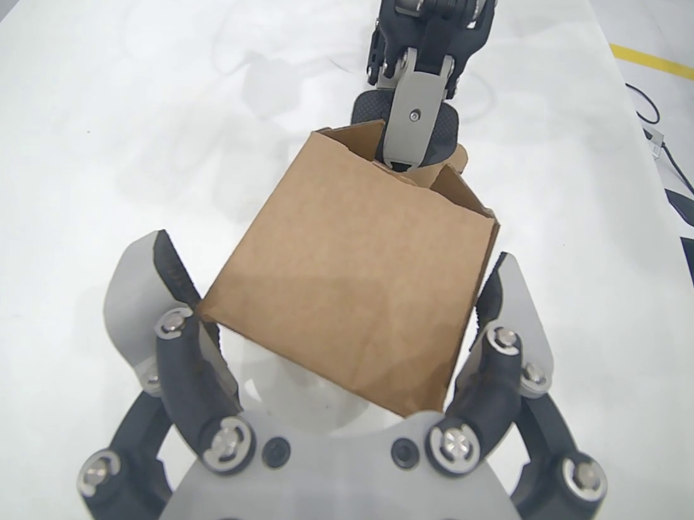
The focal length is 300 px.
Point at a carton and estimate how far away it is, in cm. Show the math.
Position in the image: (363, 243)
Endpoints: (264, 205), (469, 310)
Apparent size = √((469 - 264)² + (310 - 205)²) = 230 px
True size ≈ 8.2 cm
Depth = focal length × true size / apparent size = 300 × 8.2 / 230 = 10.7 cm
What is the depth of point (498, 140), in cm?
24.0
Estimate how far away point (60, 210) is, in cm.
17.2
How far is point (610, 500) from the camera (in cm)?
15.3
